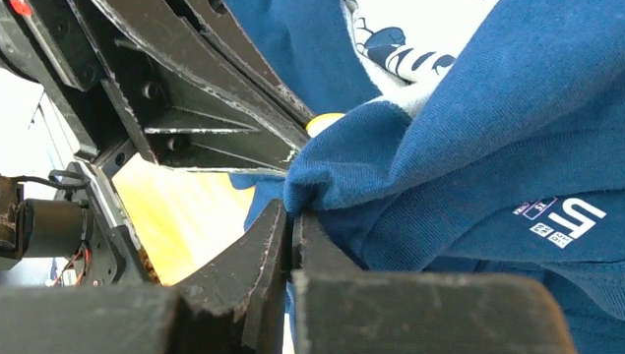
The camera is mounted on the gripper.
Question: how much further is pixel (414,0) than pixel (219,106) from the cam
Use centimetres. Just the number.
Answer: 6.5

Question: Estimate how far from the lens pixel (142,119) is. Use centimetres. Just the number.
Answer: 16.7

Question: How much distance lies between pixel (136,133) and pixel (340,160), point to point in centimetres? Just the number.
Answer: 9.5

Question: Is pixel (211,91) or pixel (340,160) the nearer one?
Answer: pixel (340,160)

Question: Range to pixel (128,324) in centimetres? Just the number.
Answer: 3.3

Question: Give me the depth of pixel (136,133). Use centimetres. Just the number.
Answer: 17.3

